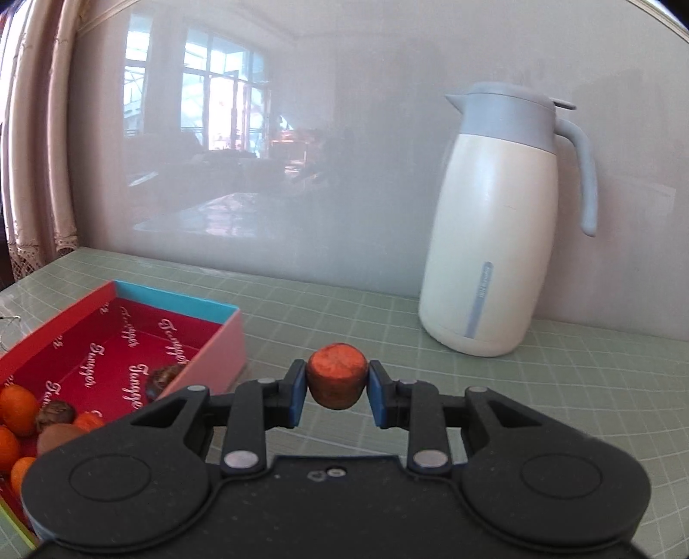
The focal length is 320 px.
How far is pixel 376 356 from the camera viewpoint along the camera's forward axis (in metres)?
0.294

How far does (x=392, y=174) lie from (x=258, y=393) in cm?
34.3

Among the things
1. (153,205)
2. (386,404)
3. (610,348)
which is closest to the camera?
(386,404)

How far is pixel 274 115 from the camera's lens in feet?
1.227

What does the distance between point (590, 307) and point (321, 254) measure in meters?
0.398

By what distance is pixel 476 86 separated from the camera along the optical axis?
0.221 meters

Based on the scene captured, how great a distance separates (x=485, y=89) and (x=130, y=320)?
40.8 cm

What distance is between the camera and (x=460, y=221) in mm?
262

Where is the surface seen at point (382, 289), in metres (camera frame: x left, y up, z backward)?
(-0.060, 0.005, -0.434)

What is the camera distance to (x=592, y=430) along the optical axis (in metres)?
0.193

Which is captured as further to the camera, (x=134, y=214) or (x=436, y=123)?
(x=134, y=214)

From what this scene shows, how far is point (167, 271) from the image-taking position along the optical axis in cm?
42.7

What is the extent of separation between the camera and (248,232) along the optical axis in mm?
456

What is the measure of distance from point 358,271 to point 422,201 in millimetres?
128

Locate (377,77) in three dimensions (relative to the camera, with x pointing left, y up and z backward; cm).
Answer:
(-4.8, 25.9, -32.2)

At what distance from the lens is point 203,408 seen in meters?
0.079

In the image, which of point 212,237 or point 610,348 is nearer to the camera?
point 610,348

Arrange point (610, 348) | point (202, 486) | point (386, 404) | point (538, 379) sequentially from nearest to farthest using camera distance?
point (202, 486), point (386, 404), point (538, 379), point (610, 348)

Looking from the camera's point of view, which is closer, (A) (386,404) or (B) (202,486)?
(B) (202,486)

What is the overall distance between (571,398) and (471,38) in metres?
0.407

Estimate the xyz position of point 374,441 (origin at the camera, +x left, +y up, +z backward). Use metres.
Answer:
(-0.025, -0.103, -0.205)

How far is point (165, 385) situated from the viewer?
0.197 m

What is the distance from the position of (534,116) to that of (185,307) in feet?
1.135
